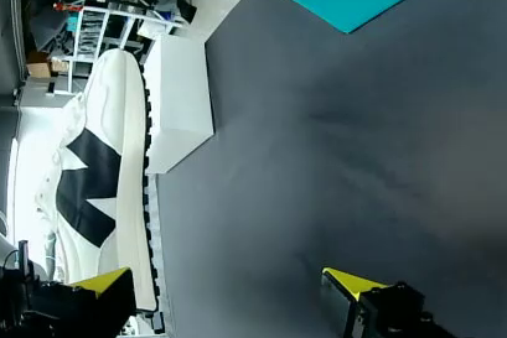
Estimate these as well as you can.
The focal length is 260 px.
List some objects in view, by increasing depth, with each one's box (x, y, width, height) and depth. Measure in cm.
- white sneaker: [36, 50, 121, 261], 20.2 cm
- white box: [144, 35, 70, 140], 61.7 cm
- white metal rack: [63, 6, 120, 88], 314.7 cm
- brown cardboard box: [26, 52, 26, 26], 341.5 cm

